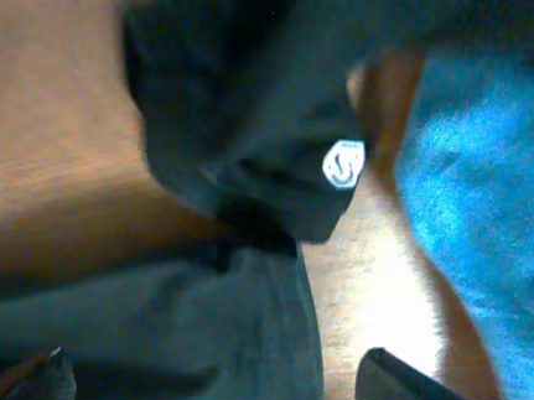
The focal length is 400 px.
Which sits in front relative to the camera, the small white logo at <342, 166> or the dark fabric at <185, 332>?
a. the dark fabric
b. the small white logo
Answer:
b
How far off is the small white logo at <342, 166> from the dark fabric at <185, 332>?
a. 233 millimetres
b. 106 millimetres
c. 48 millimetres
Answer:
b
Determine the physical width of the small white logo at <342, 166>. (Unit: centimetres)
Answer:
1.7 centimetres
